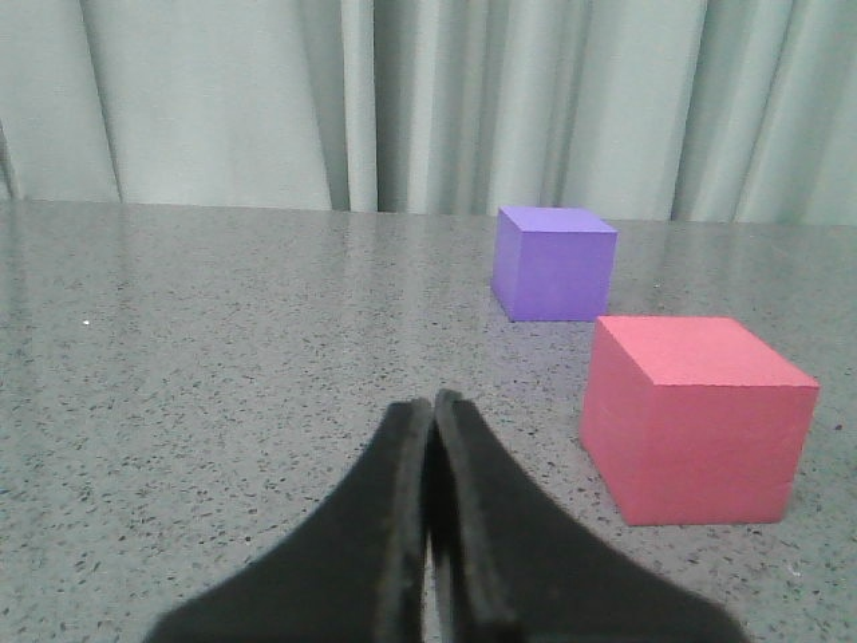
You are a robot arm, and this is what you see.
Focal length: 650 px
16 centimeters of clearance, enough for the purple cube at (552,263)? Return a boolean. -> True
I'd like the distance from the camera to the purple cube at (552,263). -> Roughly 40 centimeters.
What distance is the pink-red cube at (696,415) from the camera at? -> Roughly 23 centimeters.
